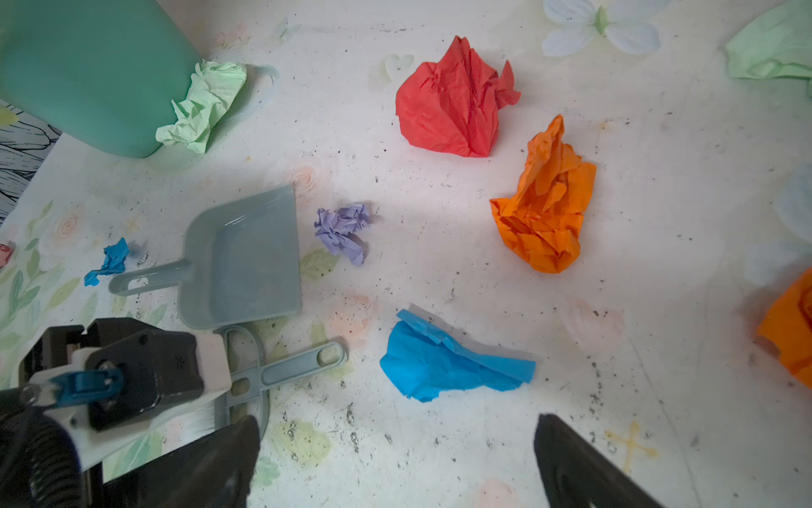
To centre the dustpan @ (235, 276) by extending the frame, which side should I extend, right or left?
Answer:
left
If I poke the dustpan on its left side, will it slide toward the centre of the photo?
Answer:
yes
